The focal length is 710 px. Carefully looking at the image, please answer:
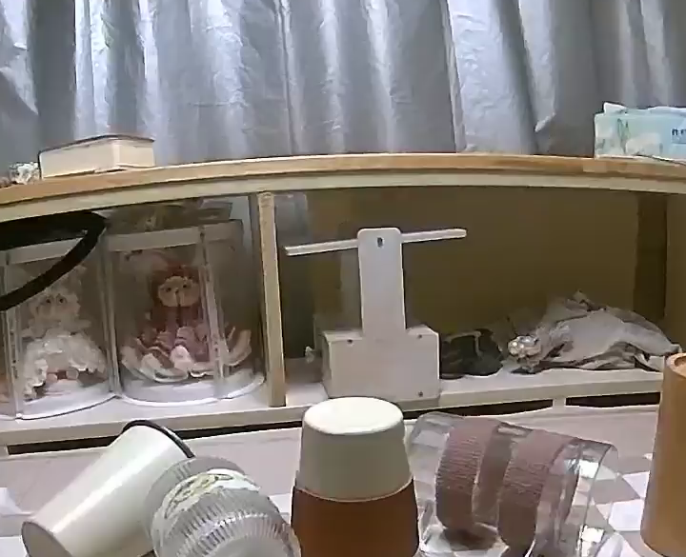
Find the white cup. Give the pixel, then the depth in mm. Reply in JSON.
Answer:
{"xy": [91, 520], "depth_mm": 375}

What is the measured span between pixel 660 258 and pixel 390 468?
943mm

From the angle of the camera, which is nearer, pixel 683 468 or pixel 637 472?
pixel 683 468

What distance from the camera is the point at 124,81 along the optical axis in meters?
1.026

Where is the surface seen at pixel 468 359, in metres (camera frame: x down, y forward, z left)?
(0.102, 0.922, -0.165)

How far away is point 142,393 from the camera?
85.4 centimetres

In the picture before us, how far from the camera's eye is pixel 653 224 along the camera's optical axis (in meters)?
1.137

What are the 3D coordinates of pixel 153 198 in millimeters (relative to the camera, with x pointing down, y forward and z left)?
(-92, 760, 203)

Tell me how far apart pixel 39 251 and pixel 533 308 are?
67.9 centimetres

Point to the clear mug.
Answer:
(506, 506)

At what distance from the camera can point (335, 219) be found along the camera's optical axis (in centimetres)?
105.1

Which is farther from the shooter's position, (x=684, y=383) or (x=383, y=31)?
(x=383, y=31)

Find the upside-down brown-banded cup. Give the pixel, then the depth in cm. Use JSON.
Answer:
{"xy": [353, 506], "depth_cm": 36.5}

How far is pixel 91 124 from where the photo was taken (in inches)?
40.22

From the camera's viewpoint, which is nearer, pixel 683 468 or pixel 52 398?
pixel 683 468

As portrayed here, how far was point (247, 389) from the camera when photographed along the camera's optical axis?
0.857 metres

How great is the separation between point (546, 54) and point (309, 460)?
3.222ft

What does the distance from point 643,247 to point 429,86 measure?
0.441 metres

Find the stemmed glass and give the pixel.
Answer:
(234, 553)

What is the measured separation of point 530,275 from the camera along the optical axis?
1107mm

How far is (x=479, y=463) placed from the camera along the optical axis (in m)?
0.418
